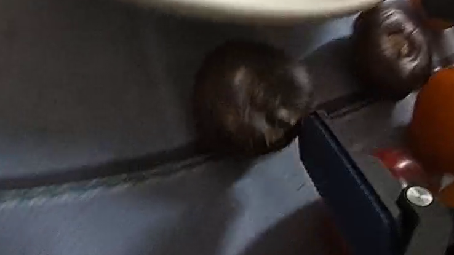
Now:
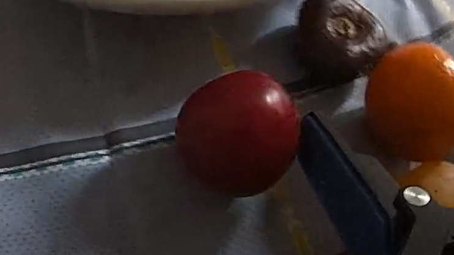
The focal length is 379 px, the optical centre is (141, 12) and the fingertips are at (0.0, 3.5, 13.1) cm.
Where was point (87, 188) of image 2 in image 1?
[144, 211]
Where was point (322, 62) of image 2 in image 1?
[377, 78]
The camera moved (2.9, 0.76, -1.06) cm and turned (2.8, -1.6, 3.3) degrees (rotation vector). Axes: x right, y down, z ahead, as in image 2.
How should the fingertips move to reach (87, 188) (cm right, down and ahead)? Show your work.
Same point in image 1: (144, 211)
Lens distortion: too large to triangulate
Depth ≈ 11.6 cm
Right of the camera ≈ -1.8 cm
Down from the camera ≈ 5.9 cm
Offset = (right, down, depth) − fingertips = (-1.8, 5.9, 11.6) − (0.0, 3.5, 13.1) = (-1.8, 2.4, -1.5) cm
Is that point where the fingertips would close? no
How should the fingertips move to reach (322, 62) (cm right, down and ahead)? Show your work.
Same point in image 1: (377, 78)
Lens distortion: too large to triangulate
Depth ≈ 13.5 cm
Right of the camera ≈ 7.0 cm
Down from the camera ≈ 2.0 cm
Offset = (right, down, depth) − fingertips = (7.0, 2.0, 13.5) − (0.0, 3.5, 13.1) = (7.0, -1.5, 0.4) cm
Is that point where the fingertips would close? no
